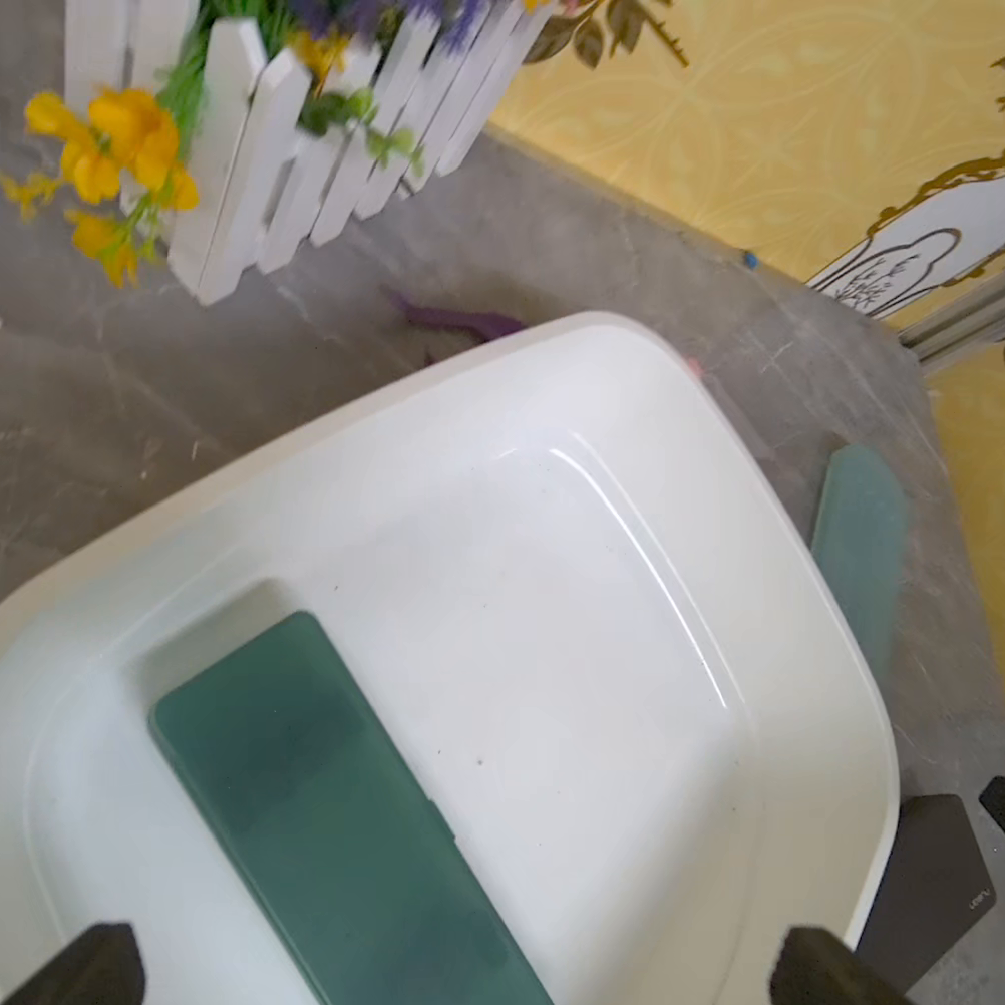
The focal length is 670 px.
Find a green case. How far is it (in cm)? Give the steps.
Pixel: (270, 733)
Endpoints: (294, 959), (460, 855)
Span in pixels = √((460 − 294)² + (959 − 855)²) = 196 px
Actual span ≈ 7.1 cm
Distance from the camera = focal length × actual span ÷ span in pixels = 670 × 7.1 ÷ 196 = 24.3 cm
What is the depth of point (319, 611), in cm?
29.2
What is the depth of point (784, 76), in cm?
45.0
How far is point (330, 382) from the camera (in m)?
0.327
